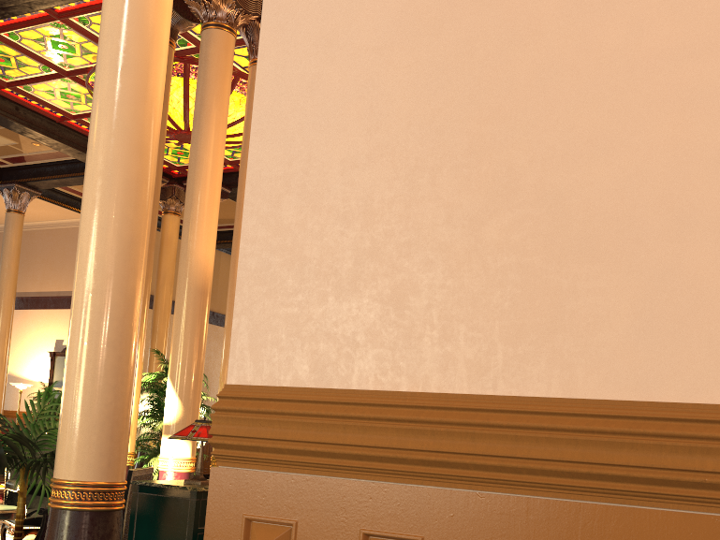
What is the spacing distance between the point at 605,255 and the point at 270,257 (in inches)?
31.9

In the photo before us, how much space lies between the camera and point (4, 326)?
1699cm

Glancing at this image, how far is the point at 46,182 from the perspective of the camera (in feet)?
56.4

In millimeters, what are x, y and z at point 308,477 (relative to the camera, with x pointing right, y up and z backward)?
(-112, -472, -1816)

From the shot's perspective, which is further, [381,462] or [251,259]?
[251,259]

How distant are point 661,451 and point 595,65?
80 cm

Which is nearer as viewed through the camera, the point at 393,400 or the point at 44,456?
the point at 393,400

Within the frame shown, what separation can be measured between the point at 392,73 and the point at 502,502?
1.01 m

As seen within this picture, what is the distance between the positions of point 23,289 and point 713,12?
22.7 m

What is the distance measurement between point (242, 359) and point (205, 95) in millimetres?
7246

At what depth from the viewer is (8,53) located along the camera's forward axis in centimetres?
1217

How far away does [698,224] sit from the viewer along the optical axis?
1552mm

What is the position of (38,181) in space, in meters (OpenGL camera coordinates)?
(-6.40, 1.70, -17.14)

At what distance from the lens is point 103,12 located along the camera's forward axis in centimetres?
457

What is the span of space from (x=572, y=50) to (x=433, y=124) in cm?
33

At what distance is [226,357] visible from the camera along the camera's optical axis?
905 centimetres

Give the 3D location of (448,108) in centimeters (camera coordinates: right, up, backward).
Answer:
(19, 35, -187)

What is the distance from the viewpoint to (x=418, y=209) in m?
1.85

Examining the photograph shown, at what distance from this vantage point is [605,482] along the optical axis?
1504mm

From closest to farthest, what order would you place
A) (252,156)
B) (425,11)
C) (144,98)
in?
(425,11) → (252,156) → (144,98)

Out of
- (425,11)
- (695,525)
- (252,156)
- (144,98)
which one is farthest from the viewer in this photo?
(144,98)

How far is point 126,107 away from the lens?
14.5 feet

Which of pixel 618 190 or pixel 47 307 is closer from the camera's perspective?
pixel 618 190
